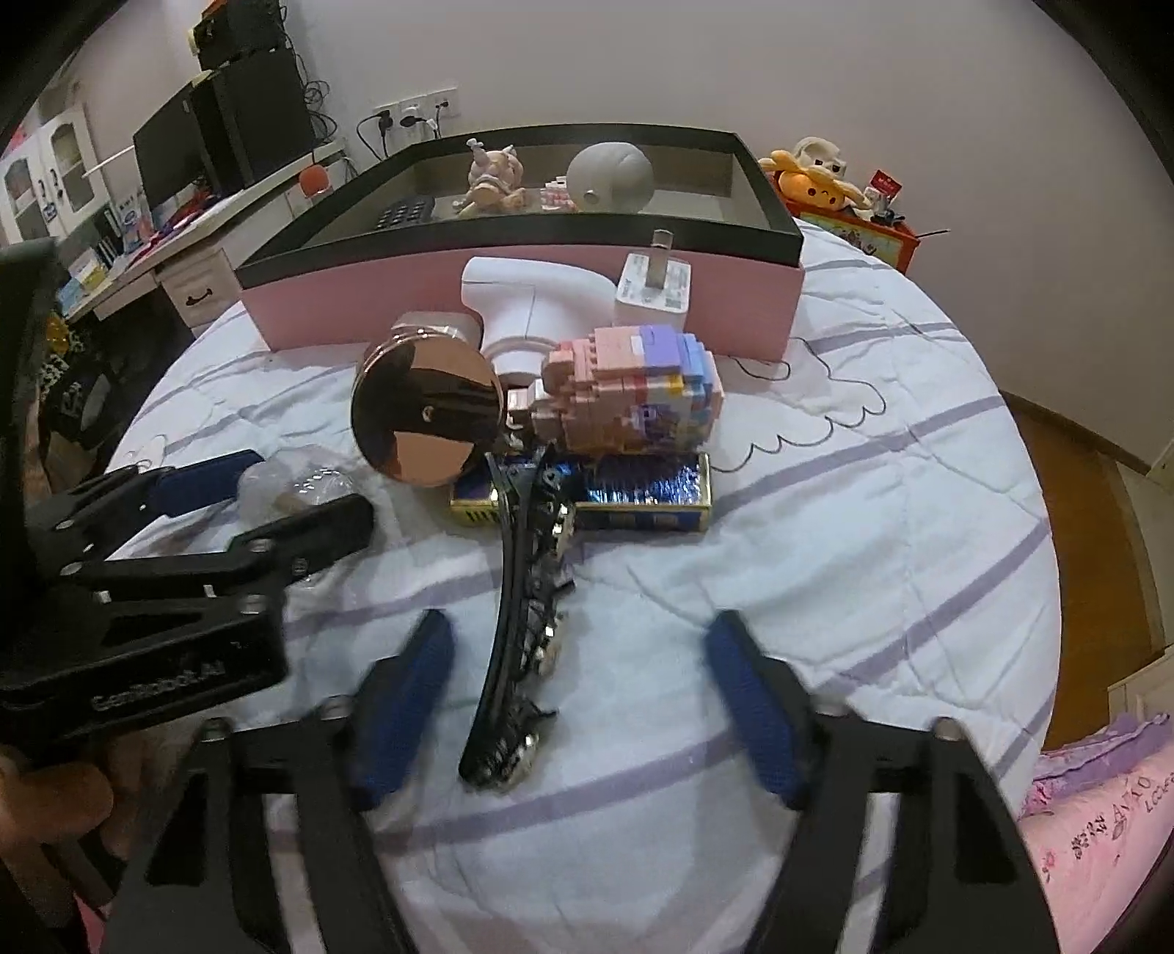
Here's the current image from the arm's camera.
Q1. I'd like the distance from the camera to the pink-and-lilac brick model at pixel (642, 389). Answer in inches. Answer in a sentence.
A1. From the viewpoint of this photo, the pink-and-lilac brick model at pixel (642, 389) is 4.5 inches away.

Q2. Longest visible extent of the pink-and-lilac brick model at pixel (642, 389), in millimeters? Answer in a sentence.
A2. Measured end to end, the pink-and-lilac brick model at pixel (642, 389) is approximately 55 millimeters.

